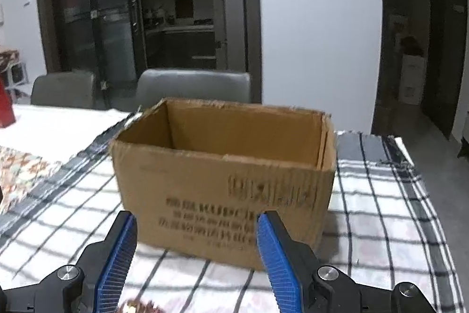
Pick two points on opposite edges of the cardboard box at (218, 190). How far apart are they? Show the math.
Actual size ≈ 20.2 cm
Edges: (211, 259), (228, 102)
Size in the image = √((228 - 211)² + (259 - 102)²) = 158 px
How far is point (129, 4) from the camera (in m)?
1.59
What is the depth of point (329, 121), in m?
0.32
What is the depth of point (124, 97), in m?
1.94
